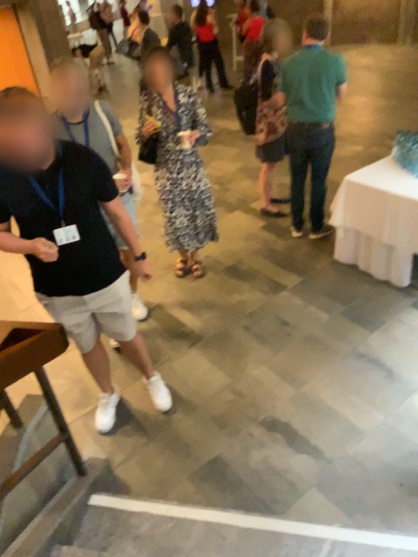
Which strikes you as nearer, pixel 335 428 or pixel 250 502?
pixel 250 502

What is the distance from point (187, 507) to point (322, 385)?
3.49ft

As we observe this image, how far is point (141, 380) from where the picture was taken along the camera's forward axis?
9.25ft

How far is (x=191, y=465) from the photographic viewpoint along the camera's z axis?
2.36 meters

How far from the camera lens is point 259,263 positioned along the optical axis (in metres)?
3.79

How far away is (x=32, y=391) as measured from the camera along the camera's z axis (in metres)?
2.08

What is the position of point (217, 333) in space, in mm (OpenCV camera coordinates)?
(67, 419, 3186)

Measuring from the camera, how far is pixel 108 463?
240cm

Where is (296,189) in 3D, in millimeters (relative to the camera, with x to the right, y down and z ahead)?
(760, -718, 3963)

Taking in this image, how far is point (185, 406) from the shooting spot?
106 inches

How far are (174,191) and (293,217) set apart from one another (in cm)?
120

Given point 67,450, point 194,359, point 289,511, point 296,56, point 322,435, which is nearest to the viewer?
point 289,511

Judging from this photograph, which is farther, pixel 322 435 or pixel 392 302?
pixel 392 302

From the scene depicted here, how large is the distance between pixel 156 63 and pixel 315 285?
193cm

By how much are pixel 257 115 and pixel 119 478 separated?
3.02 metres

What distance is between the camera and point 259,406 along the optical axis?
262cm

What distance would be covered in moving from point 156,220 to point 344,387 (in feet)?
9.50

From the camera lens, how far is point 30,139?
5.76 feet

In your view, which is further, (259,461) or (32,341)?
(259,461)

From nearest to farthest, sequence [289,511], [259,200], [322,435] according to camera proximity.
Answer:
[289,511] → [322,435] → [259,200]

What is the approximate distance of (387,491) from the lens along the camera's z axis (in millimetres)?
2123

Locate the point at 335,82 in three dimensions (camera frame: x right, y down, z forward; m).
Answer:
(0.95, -1.42, 3.44)

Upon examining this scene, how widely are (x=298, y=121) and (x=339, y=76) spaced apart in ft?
1.45
